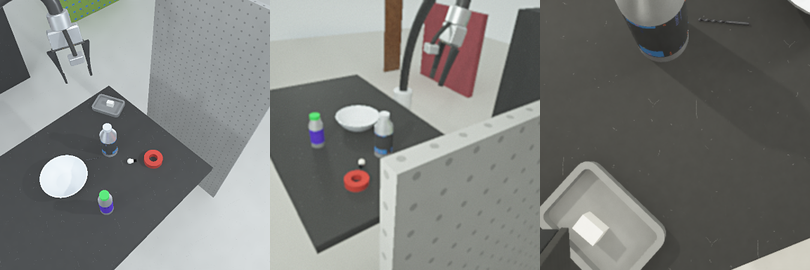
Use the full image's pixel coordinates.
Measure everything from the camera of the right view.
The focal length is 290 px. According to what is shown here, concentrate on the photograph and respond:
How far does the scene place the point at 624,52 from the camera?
335mm

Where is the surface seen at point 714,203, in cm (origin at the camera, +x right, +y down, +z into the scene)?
(4.3, 7.3, 31.3)

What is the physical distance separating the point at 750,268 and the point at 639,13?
39.54 inches

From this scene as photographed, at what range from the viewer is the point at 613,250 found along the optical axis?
12.35 inches

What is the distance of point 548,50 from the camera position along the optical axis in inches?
13.48

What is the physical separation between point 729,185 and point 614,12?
237mm

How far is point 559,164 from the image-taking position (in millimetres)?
329

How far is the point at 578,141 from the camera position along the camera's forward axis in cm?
33.0

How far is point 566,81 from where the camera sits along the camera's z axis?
33.7 cm

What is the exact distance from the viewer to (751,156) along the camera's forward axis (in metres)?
0.32

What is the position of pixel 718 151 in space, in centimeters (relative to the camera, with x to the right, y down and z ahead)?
(4.8, 1.7, 31.8)

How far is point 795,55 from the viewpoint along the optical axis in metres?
0.32

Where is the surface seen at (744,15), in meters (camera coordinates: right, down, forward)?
(0.078, -0.134, 0.329)

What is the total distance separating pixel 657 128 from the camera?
1.066ft
